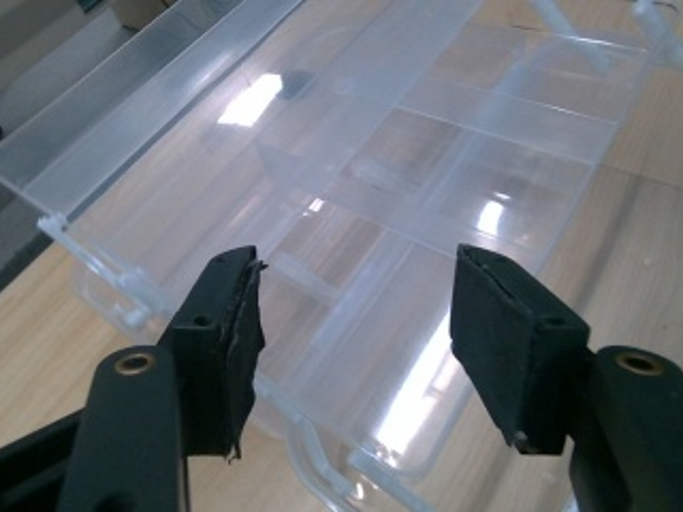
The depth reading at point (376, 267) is 35 cm.
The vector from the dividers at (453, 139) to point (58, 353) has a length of 37 cm.
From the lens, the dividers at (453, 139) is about 40 cm away.
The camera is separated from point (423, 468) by 27 cm.
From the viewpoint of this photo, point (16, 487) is 6 cm away.
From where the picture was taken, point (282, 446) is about 29 cm away.
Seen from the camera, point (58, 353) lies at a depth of 35 cm.
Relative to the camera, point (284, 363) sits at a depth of 32 cm.
